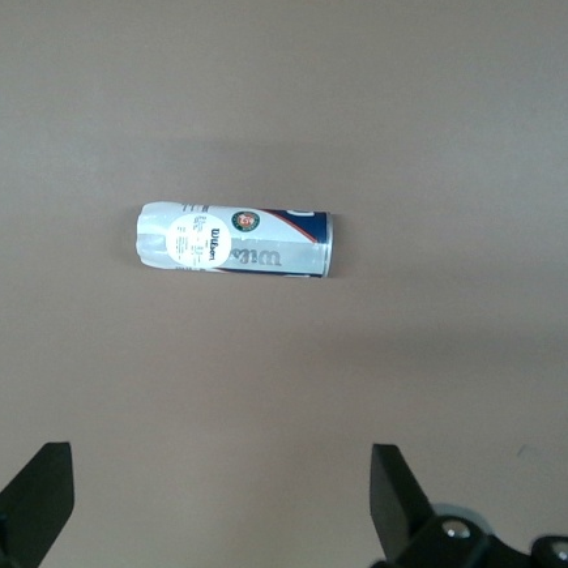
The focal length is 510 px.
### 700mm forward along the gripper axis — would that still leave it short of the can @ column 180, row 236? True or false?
false

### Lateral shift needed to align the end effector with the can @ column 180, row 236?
68mm to the left

